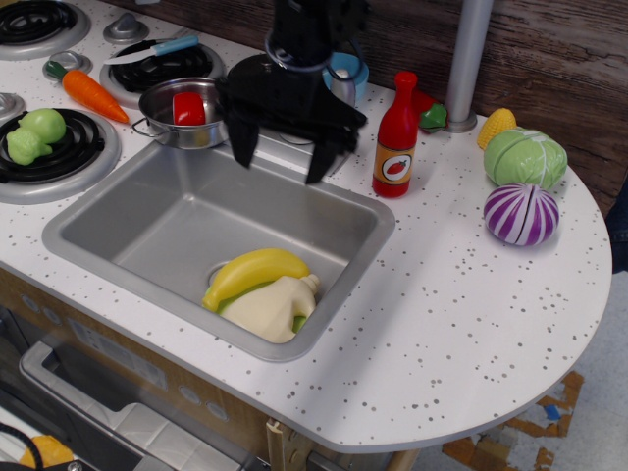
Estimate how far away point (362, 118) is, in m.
0.39
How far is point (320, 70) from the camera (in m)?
0.35
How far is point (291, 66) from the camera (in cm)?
34.3
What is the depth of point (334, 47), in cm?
33.9
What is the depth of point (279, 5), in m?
0.33
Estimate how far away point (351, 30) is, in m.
0.34
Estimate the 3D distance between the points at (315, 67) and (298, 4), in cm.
3.8
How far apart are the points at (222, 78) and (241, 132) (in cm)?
3.8
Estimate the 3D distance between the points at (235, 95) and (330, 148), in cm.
7.1
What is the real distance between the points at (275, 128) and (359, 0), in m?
0.11
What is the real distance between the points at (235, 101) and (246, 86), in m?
0.01
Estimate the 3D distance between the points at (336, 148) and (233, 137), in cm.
7.3
